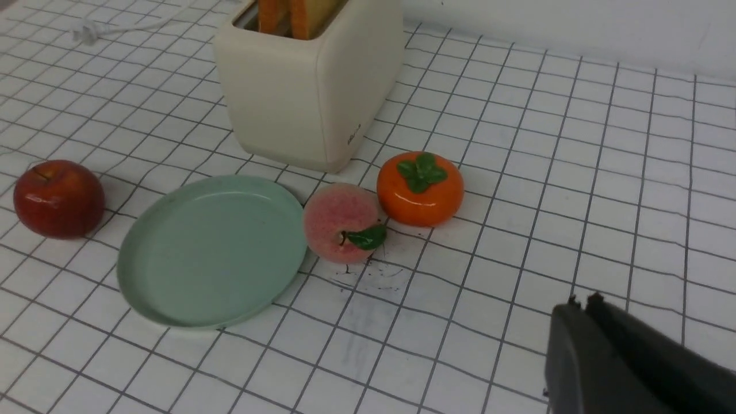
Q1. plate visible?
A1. yes

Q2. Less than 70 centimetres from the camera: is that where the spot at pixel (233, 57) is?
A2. yes

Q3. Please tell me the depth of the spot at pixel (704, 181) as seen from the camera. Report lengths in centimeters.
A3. ~56.8 centimetres

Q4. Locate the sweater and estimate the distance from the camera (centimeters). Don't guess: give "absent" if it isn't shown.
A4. absent

